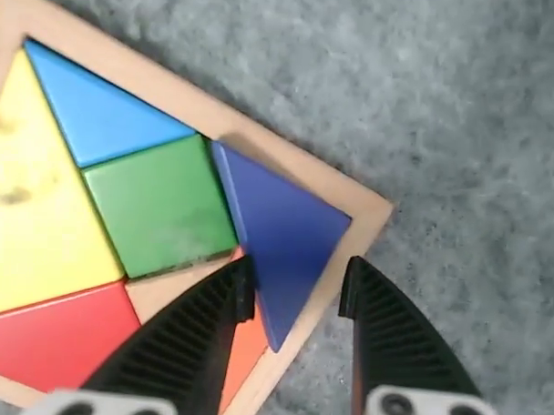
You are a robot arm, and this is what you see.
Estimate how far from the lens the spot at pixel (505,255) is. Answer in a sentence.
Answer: The camera is 139 mm from the spot at pixel (505,255).
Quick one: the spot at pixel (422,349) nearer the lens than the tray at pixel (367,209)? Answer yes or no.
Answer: yes
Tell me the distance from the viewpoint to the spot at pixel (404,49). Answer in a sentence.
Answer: I'd say 119 mm.
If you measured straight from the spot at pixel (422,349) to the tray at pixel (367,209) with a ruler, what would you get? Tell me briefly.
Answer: Just about 47 mm.
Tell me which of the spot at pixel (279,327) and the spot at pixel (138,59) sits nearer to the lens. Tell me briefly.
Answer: Looks like the spot at pixel (138,59).
